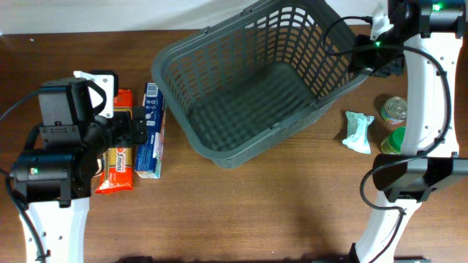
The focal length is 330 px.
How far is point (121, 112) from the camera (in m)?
0.55
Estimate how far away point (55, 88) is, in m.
0.42
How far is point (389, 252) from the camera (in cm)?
64.3
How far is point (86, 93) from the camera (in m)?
0.46
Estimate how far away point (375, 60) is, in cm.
63.5
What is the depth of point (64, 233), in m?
0.38
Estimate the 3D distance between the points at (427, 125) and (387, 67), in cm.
21.7
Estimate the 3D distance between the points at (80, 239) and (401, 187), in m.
0.47
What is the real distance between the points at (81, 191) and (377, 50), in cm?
54.5
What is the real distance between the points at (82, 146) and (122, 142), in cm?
15.0
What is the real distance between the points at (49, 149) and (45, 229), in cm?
9.4
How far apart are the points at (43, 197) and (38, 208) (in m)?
0.01
